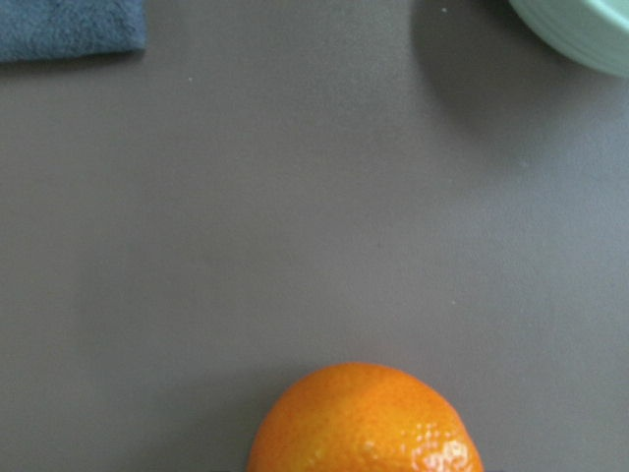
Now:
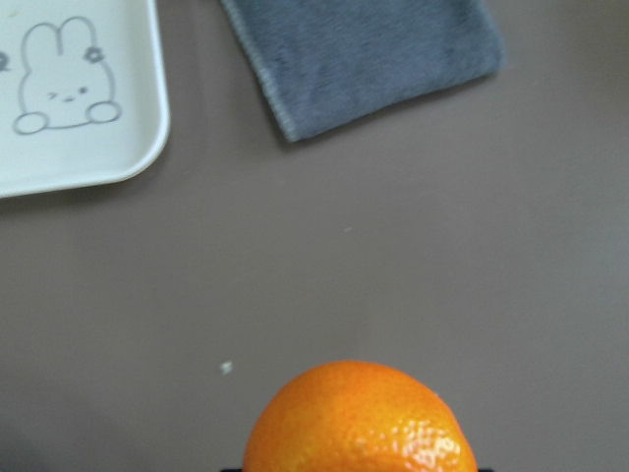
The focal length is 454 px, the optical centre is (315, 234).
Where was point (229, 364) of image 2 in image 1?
out of view
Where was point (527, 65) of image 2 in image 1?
[180, 53]
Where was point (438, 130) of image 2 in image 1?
[37, 116]
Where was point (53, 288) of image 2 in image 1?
out of view
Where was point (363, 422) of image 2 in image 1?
moved
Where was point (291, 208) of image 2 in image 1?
out of view
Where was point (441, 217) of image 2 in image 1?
[11, 237]
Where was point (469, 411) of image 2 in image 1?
out of view
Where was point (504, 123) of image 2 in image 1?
[129, 126]
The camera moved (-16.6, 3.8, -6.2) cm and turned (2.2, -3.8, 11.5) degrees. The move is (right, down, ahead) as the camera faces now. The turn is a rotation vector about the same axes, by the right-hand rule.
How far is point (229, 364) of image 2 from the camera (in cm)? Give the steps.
Same point in image 1: out of view, so can't triangulate
Depth ≈ 23.9 cm
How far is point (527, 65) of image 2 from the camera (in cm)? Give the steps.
Same point in image 1: (180, 53)
Lens distortion: small
Without the rotation = (180, 53) rotated by (-2.2, 3.8, -11.5) degrees = (183, 102)
Disparity in x = 183 − 527 = -344 px
Pixels from centre = 183 − 315 = -132 px
Depth = (focal length × move right − pixels from centre × move ahead) ÷ disparity = (454 × (-16.6) − (-132) × (-6.2)) ÷ (-344) = (-7536.4 − 818.4) ÷ (-344) = -8354.8 ÷ (-344) = 24.3 cm
